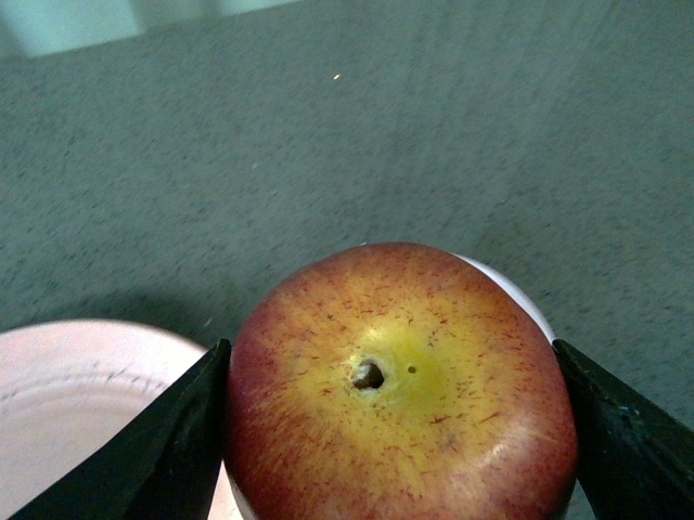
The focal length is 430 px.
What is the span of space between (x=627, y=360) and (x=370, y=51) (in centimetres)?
32.7

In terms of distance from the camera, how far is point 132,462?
0.065 metres

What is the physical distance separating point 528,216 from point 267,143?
20.1cm

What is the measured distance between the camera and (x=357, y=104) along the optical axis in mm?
358

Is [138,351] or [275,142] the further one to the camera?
[275,142]

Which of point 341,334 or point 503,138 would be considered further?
point 503,138

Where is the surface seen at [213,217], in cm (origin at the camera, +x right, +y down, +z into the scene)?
(-8.8, -3.3, 28.7)

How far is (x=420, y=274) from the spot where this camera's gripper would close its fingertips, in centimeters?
2.7

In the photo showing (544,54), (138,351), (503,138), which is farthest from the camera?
(544,54)

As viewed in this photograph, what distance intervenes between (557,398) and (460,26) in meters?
0.457

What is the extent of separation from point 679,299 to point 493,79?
9.43 inches

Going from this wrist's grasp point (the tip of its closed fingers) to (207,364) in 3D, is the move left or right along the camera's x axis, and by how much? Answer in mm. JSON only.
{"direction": "left", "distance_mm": 38}

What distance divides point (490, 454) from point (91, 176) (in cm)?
31.3

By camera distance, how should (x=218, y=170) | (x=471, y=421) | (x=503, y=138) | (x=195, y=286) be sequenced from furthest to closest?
1. (x=503, y=138)
2. (x=218, y=170)
3. (x=195, y=286)
4. (x=471, y=421)

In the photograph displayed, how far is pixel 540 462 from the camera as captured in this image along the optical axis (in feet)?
0.227

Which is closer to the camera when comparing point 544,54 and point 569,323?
point 569,323

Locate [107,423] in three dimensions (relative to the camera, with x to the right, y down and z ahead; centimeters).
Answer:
(-11.8, 7.8, 21.2)

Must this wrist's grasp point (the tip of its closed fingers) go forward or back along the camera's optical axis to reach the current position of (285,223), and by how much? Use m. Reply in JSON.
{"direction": "forward", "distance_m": 0.188}

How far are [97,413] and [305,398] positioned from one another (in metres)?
0.190

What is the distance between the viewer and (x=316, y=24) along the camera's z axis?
0.415 metres

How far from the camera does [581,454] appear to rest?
3.30 inches

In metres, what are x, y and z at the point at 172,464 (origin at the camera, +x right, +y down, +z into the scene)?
(-0.028, 0.032, 0.070)

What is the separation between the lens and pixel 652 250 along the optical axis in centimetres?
30.8

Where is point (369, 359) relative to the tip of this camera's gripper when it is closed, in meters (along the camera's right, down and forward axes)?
(-0.005, -0.005, -0.025)

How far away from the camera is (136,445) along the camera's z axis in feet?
0.223

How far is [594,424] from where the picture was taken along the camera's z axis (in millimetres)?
80

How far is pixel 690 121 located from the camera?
39.2 cm
